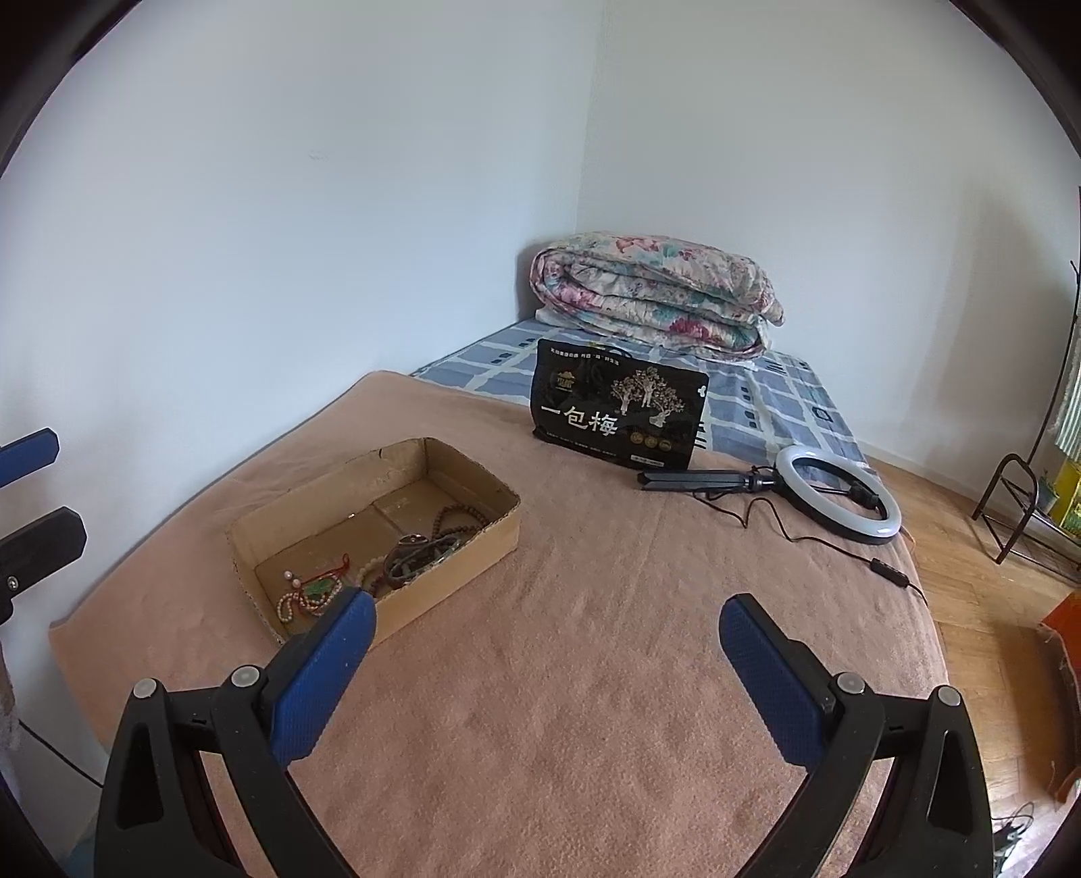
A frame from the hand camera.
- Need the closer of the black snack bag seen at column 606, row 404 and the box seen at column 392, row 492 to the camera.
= box
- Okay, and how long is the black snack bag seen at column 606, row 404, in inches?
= 9.3
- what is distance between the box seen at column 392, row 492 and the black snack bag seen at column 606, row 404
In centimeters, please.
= 29.8
